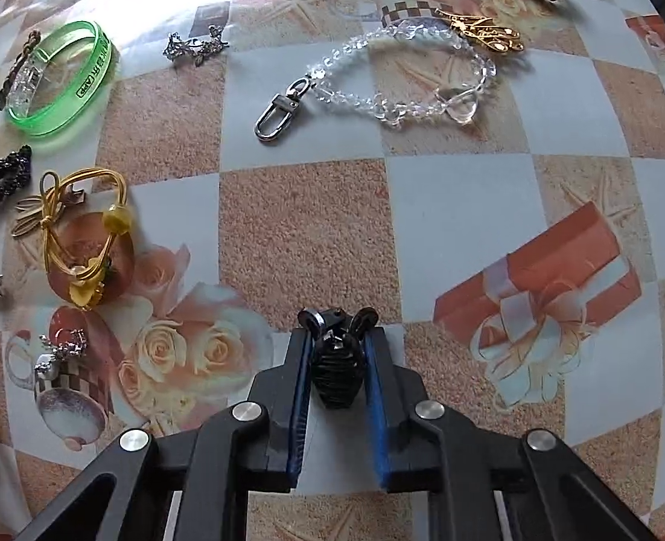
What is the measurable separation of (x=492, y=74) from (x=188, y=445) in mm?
181

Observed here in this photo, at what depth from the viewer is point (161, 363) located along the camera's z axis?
0.427 feet

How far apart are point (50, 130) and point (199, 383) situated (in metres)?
0.16

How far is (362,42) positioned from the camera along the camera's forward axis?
14.7cm

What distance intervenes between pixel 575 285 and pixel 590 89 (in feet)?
0.35

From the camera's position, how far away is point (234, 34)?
15.1 cm

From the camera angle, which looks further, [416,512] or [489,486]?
[416,512]

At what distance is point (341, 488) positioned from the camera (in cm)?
12.1

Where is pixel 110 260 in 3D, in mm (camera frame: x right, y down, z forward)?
(-94, -3, 136)

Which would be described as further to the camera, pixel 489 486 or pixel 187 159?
pixel 187 159

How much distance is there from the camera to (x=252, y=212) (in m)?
0.14

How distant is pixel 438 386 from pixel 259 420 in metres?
0.07

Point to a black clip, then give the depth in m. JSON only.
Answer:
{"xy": [336, 367], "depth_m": 0.113}

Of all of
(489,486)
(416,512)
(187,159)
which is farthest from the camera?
(187,159)

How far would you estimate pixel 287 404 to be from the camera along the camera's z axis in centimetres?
8.4

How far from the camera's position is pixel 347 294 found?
13.2 cm

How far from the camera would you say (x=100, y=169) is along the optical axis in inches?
5.43

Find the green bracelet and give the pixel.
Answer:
[86,87]

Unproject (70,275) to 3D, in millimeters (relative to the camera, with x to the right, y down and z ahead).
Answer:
(-108, 4, 126)
